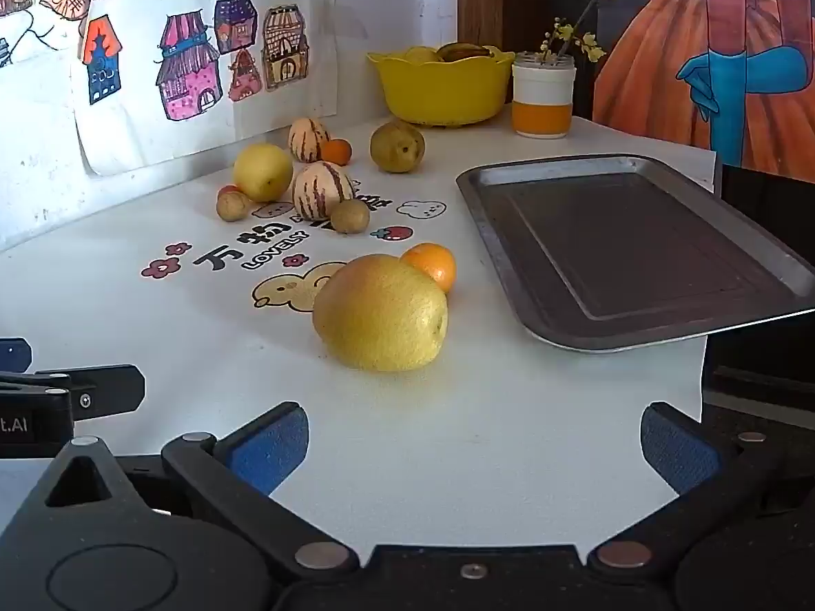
1. If you trim the photo inward from its left edge, which gets cut off first, the brownish pear or the yellow fruit at pixel 264,171?
the yellow fruit
2. With x increasing toward the image's left edge, which of the yellow fruit at pixel 264,171 or the brownish pear has the smaller x?
the brownish pear
